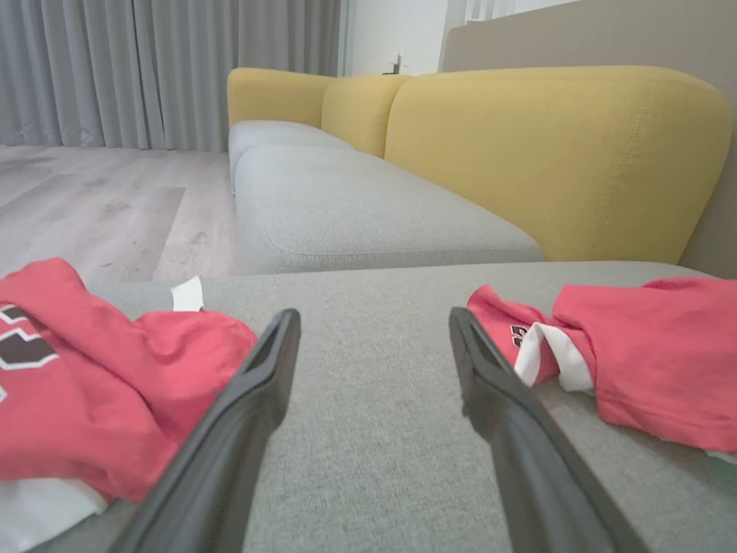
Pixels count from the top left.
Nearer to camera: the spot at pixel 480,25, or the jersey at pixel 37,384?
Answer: jersey at pixel 37,384
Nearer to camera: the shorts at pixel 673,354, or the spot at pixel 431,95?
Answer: shorts at pixel 673,354
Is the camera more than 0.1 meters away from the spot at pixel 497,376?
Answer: No.
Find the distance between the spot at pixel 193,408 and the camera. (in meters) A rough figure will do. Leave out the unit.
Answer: 0.19
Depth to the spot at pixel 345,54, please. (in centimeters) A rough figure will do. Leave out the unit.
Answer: 310
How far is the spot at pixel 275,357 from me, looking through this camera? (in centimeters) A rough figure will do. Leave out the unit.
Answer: 9
